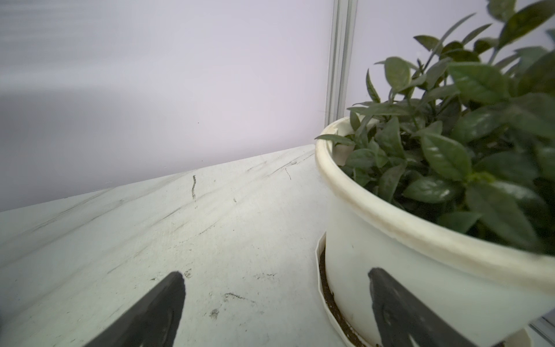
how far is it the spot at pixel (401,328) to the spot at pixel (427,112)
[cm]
Around 10.1 cm.
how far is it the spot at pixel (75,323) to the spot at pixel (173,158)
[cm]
Around 26.8 cm.
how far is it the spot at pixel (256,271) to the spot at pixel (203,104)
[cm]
Around 29.6 cm.
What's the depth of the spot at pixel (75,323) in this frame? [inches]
Around 7.3 in.
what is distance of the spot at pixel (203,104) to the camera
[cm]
Around 37.5 cm.
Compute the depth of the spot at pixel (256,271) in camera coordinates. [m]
Around 0.219 m.
